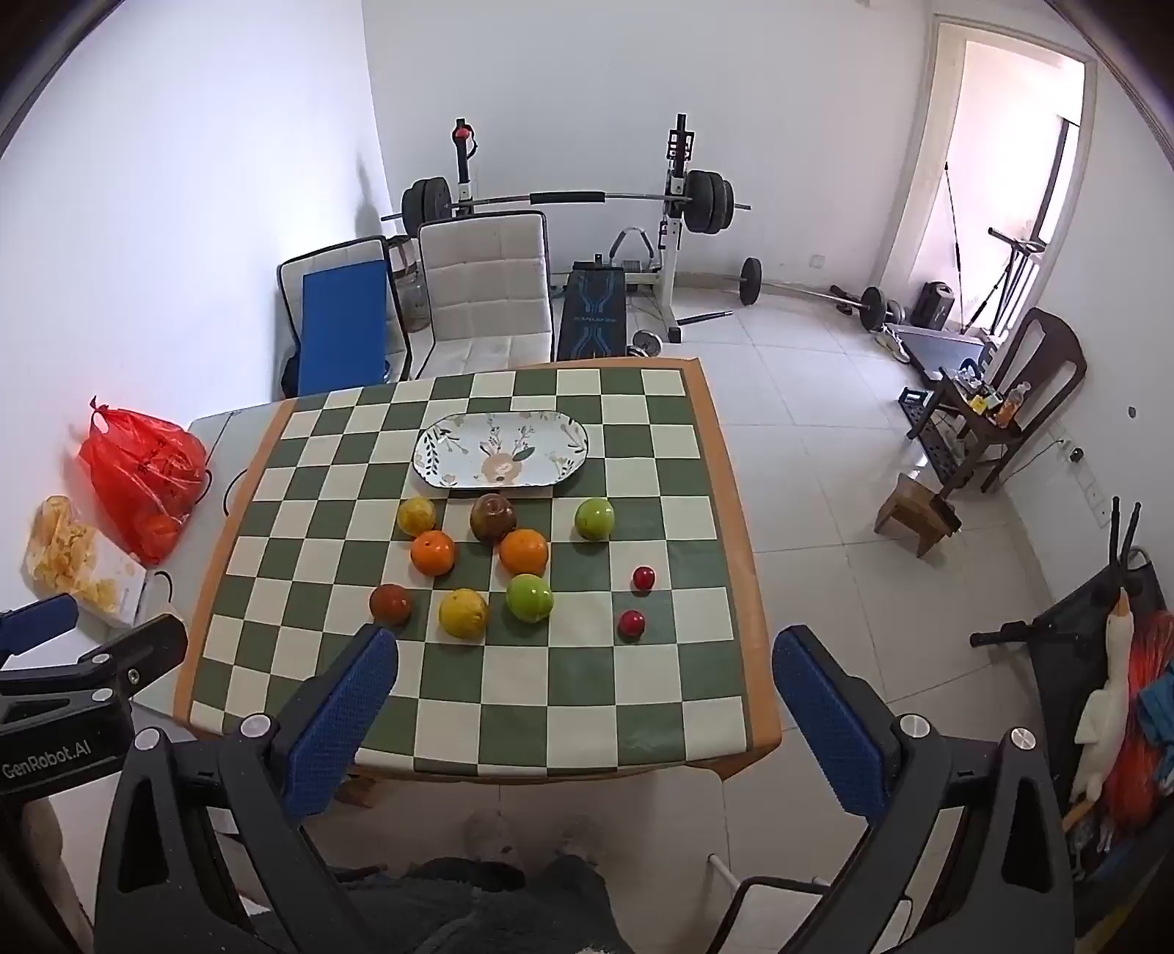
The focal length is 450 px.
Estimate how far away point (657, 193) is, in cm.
201.5
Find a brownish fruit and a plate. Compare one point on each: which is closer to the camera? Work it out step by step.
Brownish fruit: at (491, 518), depth ≈ 59.2 cm
Plate: at (499, 448), depth ≈ 72.2 cm
Depths: 59.2 < 72.2
Answer: brownish fruit
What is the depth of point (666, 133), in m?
1.722
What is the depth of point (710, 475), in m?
0.700
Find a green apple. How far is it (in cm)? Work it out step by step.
Position in the image: (527, 594)
Edge pixels: (511, 580), (547, 616)
Apparent span = sqrt((547 - 511)^2 + (616 - 580)^2) = 51 px
True span ≈ 6.2 cm
Distance from the camera = focal length * true span / apparent span = 450 * 6.2 / 51 = 54.7 cm
